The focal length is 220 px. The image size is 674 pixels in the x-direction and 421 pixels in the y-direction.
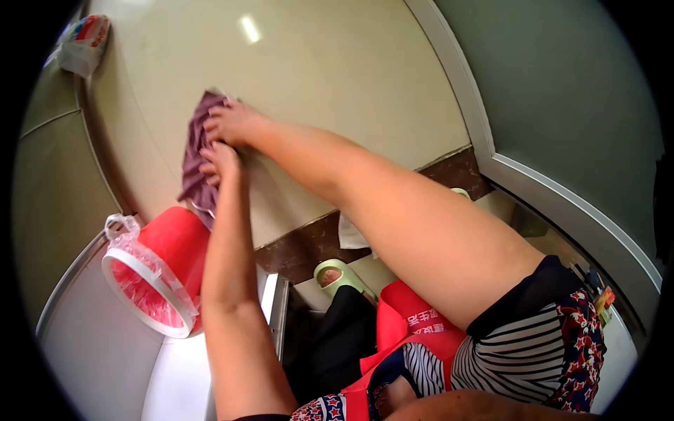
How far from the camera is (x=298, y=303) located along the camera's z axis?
0.68 m

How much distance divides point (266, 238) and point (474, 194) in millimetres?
598

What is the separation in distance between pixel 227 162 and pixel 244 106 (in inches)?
4.76

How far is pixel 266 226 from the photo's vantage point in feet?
1.77

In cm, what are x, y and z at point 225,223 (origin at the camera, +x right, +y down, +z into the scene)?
(-17.6, 2.1, 29.0)

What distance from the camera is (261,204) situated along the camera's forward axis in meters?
0.51

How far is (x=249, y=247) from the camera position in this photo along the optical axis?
11.96 inches

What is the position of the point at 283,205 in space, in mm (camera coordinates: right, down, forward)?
(-141, -10, 509)

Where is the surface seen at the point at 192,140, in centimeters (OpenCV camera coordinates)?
(-34.8, -16.0, 39.4)

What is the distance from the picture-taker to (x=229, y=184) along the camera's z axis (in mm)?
327

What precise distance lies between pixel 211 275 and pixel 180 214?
33.3cm

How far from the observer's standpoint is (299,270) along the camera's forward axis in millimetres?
604

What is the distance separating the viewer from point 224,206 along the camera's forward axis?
12.02 inches

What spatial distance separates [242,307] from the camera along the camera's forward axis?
0.24 meters

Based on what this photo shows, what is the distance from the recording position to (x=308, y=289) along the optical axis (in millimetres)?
631

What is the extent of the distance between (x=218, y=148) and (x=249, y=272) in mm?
253
